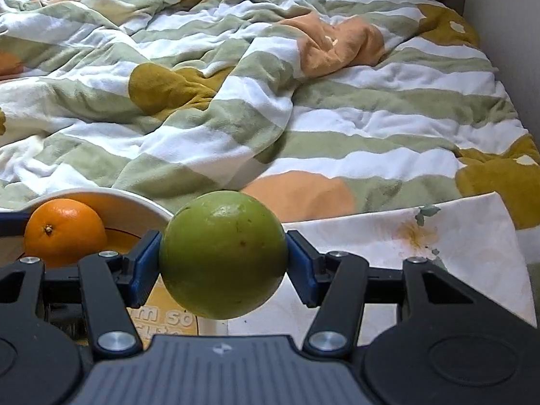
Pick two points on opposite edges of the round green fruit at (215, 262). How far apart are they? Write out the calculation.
Real size ≈ 4.7 cm
Endpoints: (176, 302), (269, 209)
Apparent size = √((269 − 176)² + (302 − 209)²) = 132 px
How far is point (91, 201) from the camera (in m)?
0.244
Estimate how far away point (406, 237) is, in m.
0.239
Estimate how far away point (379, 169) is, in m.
0.452
